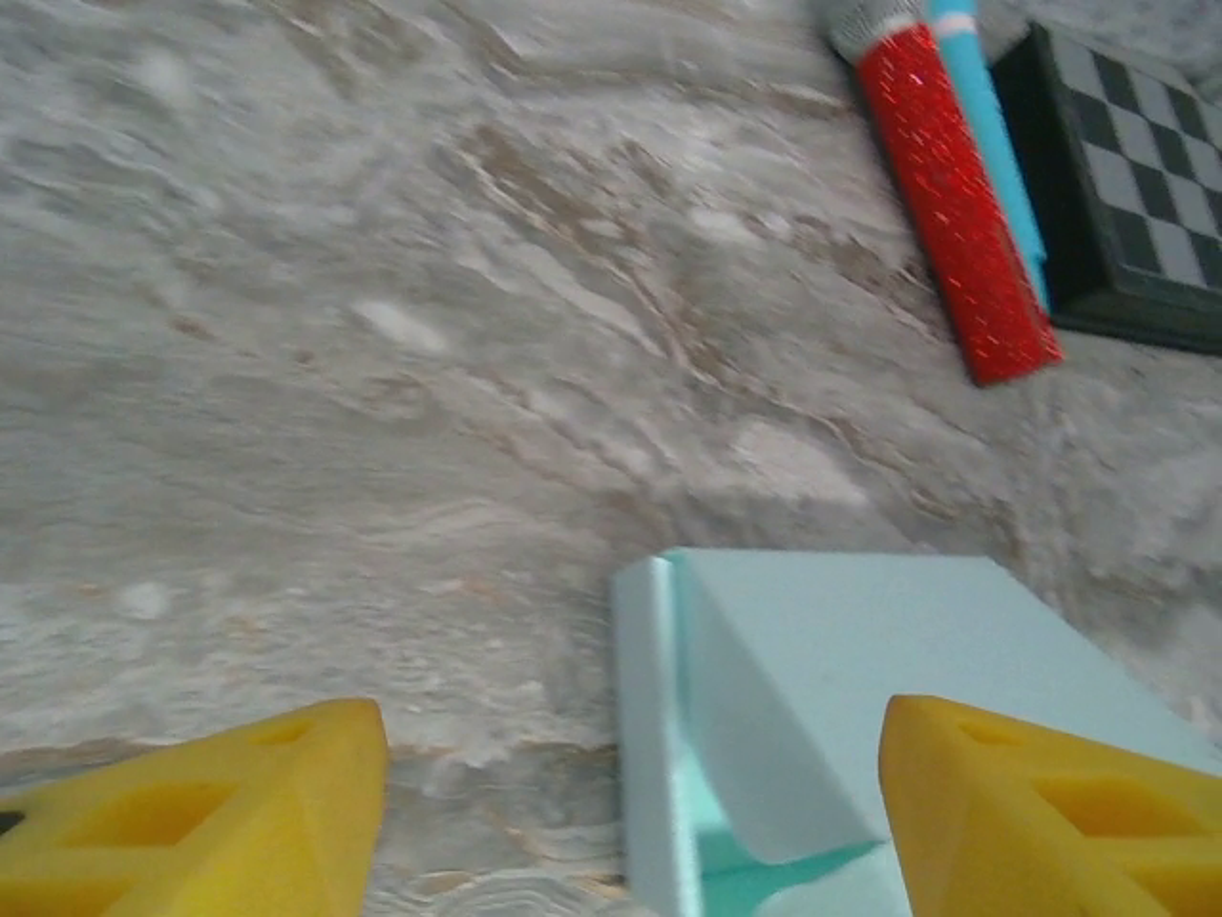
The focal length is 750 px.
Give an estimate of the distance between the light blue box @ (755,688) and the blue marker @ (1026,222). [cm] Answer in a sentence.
Between the light blue box @ (755,688) and the blue marker @ (1026,222), the distance is 32.2 cm.

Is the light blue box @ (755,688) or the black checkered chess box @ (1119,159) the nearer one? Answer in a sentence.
Between the light blue box @ (755,688) and the black checkered chess box @ (1119,159), the one more in the foreground is the light blue box.

